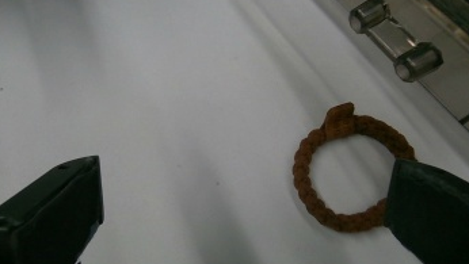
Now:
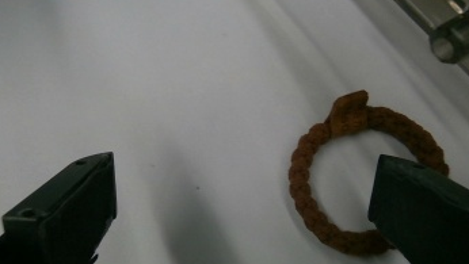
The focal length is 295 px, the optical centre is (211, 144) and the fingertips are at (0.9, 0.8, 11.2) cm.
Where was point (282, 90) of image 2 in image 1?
[285, 102]
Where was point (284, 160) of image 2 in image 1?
[288, 158]
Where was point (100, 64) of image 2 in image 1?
[130, 80]
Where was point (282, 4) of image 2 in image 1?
[283, 33]
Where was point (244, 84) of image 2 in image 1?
[253, 98]
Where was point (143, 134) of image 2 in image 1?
[169, 139]
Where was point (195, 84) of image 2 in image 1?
[212, 97]
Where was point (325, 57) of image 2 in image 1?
[319, 76]
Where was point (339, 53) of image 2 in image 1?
[330, 73]
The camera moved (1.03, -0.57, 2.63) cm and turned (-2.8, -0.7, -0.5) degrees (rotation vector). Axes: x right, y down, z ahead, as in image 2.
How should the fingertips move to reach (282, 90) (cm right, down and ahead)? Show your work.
Same point in image 1: (285, 102)
Lens distortion: small
Without the rotation = (285, 102) rotated by (2.8, 0.7, 0.5) degrees = (290, 88)
Shift in x = 290 − 282 = 8 px, too small to triangulate
Estimated depth ≈ 12.5 cm
Right of the camera = (x − centre x) × depth ÷ focal length = (282 − 211) × 12.5 ÷ 295 = 3.0 cm
Down from the camera = (y − centre y) × depth ÷ focal length = (90 − 144) × 12.5 ÷ 295 = -2.3 cm
From the fingertips = (right, down, depth) − fingertips = (3.0, -2.3, 12.5) − (0.9, 0.8, 11.2) = (2.1, -3.1, 1.3) cm
Between the fingers? no
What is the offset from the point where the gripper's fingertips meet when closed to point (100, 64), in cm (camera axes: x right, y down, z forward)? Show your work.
Same point in image 1: (130, 80)
Lens distortion: small
Without the rotation = (130, 80) rotated by (2.8, 0.7, 0.5) degrees = (134, 64)
Shift in x = 134 − 100 = 34 px
Pixels from centre = 134 − 211 = -77 px
Depth = (focal length × move right − pixels from centre × move ahead) ÷ shift = (295 × 1.03 − (-77) × 2.63) ÷ 34 = (303.85 − (-202.51)) ÷ 34 = 506.36 ÷ 34 = 14.9 cm
Right of the camera = (x − centre x) × depth ÷ focal length = (100 − 211) × 14.9 ÷ 295 = -5.6 cm
Down from the camera = (y − centre y) × depth ÷ focal length = (64 − 144) × 14.9 ÷ 295 = -4.0 cm
From the fingertips = (right, down, depth) − fingertips = (-5.6, -4.0, 14.9) − (0.9, 0.8, 11.2) = (-6.5, -4.8, 3.7) cm
Between the fingers? no
